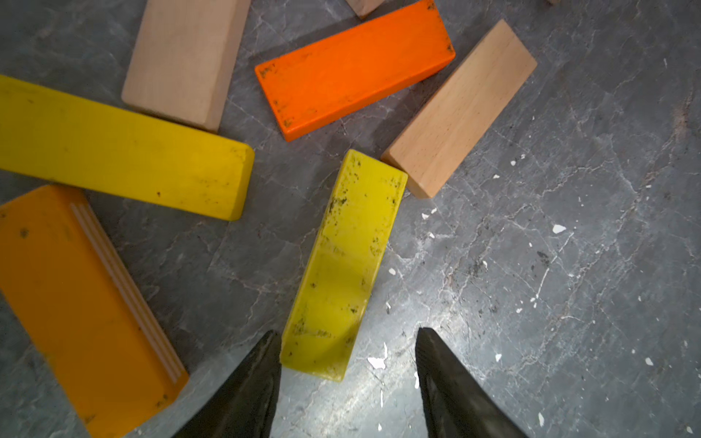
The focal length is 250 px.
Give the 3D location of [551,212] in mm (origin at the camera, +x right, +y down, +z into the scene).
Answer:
(116, 2, 140)

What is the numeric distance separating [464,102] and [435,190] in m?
0.041

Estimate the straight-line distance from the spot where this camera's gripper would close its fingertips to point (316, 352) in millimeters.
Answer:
15

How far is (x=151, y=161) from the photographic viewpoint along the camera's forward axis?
0.293 ft

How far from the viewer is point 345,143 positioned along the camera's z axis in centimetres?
11.7

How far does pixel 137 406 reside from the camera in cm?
8.8

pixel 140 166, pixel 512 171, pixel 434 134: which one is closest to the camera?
pixel 140 166

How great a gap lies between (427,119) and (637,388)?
205 millimetres

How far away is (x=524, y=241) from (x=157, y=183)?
0.176m

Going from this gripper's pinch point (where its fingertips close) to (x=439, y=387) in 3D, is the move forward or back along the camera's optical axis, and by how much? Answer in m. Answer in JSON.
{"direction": "back", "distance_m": 0.020}

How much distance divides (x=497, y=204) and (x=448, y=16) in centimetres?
9.7

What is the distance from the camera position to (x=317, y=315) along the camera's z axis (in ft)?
0.329

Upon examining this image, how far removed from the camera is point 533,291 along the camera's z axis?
13.7 cm

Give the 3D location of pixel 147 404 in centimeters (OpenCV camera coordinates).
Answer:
(-7.3, 6.6, 8.8)

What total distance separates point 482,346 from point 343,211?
0.104 metres

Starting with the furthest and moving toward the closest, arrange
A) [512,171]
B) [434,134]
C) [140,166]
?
1. [512,171]
2. [434,134]
3. [140,166]

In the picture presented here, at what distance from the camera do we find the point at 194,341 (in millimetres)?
104

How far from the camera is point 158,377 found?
0.090m

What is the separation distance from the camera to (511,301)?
0.441 ft

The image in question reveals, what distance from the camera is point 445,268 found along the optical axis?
0.127 m

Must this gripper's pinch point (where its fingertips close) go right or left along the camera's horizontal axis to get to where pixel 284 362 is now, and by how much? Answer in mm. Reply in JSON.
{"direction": "left", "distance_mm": 26}

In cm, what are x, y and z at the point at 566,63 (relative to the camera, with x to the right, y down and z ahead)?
(12.8, -8.0, 14.3)

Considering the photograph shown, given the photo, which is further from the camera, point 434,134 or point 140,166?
point 434,134

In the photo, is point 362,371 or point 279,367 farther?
point 362,371

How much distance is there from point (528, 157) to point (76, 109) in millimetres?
202

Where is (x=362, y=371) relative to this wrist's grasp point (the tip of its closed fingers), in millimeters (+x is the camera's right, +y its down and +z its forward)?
(6, 23, 23)

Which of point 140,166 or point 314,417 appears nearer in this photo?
point 140,166
